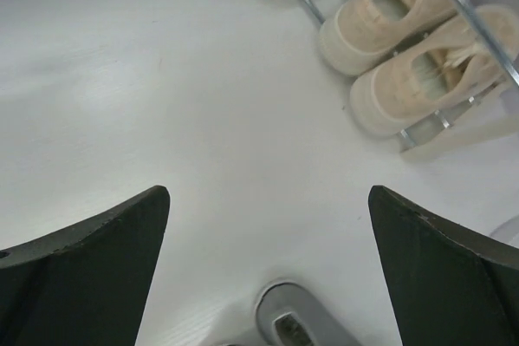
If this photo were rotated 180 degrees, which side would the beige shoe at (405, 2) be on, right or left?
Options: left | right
left
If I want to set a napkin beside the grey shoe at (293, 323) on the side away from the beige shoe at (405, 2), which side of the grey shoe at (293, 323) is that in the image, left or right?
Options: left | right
left
